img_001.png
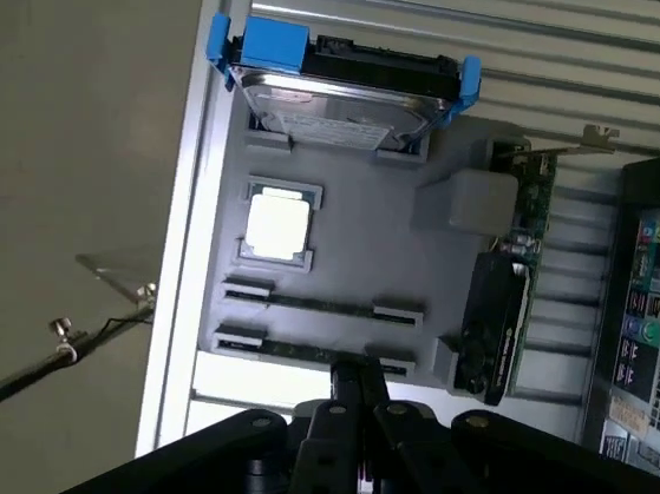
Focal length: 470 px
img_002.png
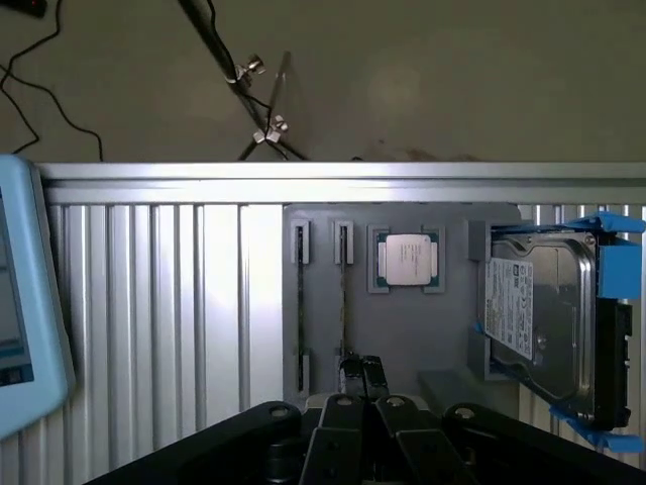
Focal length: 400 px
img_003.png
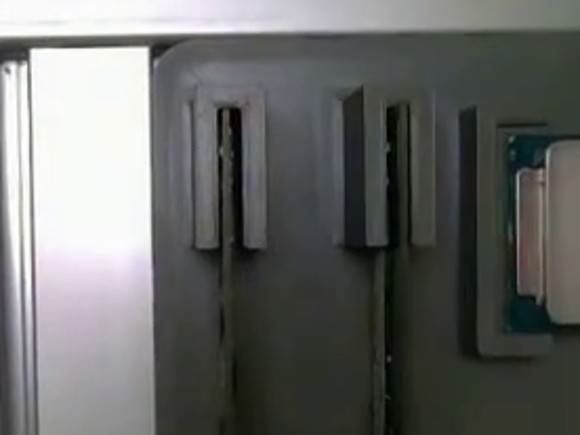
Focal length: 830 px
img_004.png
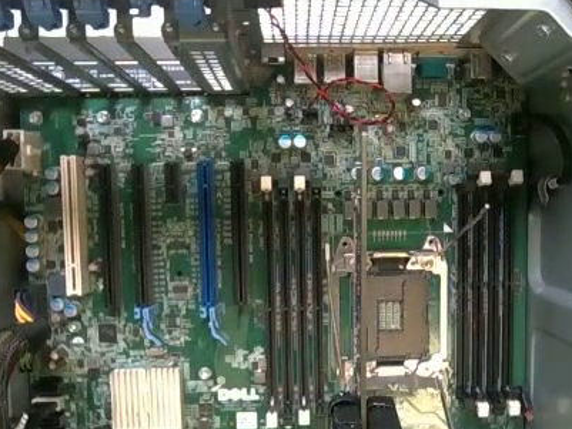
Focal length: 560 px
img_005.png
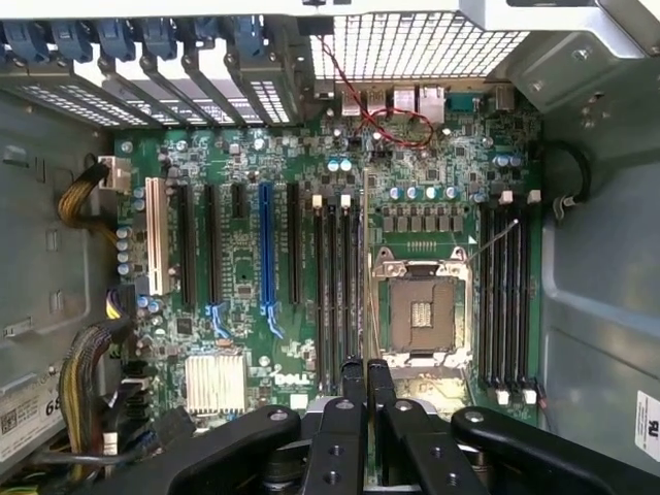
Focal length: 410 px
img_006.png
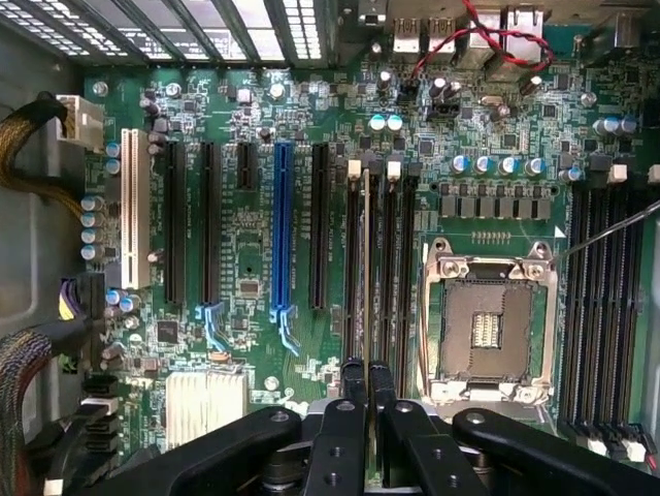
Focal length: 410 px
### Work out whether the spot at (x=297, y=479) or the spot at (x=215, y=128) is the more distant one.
spot at (x=215, y=128)

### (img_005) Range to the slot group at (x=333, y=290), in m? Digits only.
0.308

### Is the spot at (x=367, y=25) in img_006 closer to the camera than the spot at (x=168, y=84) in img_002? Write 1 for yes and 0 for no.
1

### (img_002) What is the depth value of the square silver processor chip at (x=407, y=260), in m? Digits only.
0.328

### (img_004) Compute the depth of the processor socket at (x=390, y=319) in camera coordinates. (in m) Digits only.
0.359

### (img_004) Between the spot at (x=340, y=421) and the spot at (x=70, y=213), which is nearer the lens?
spot at (x=340, y=421)

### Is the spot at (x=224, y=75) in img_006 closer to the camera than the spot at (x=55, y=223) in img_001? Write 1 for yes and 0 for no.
1

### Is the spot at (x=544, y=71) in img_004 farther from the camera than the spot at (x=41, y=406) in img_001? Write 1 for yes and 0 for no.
0

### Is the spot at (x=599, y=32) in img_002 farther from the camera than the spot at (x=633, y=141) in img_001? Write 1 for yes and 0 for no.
1

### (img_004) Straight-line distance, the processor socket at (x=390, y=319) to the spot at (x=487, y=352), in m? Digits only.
0.069

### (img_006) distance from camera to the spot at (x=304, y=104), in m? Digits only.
0.226

